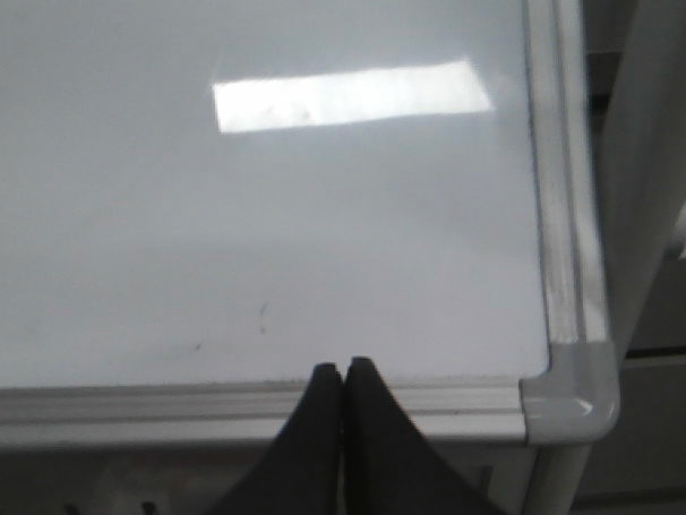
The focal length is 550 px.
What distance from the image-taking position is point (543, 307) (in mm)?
197

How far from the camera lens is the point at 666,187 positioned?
0.180 metres

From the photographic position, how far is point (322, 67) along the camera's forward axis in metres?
0.211

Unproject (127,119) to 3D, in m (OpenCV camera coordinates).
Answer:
(-0.079, -0.051, 0.205)

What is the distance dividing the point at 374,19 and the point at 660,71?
0.336 feet

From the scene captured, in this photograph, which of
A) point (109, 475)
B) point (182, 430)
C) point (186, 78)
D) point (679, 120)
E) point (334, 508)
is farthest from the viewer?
point (109, 475)

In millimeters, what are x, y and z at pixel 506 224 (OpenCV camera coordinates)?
(59, -12, 201)

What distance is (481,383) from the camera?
7.47 inches

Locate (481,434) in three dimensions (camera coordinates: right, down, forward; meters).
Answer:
(0.046, 0.059, 0.185)

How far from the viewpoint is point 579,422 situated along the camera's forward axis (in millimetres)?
185

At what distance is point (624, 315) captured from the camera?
20.3 centimetres

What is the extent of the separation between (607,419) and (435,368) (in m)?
0.059

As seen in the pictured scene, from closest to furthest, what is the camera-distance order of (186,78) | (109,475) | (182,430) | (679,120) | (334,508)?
1. (334,508)
2. (679,120)
3. (182,430)
4. (186,78)
5. (109,475)

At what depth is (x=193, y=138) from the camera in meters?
0.204

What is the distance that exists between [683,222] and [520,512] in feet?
0.506

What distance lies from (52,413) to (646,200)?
0.675 ft

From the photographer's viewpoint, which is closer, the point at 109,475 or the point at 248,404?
the point at 248,404

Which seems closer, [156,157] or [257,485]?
[257,485]

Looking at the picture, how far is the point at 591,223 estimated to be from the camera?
20.1cm

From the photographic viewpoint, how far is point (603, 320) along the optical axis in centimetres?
19.5

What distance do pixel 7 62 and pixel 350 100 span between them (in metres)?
0.128
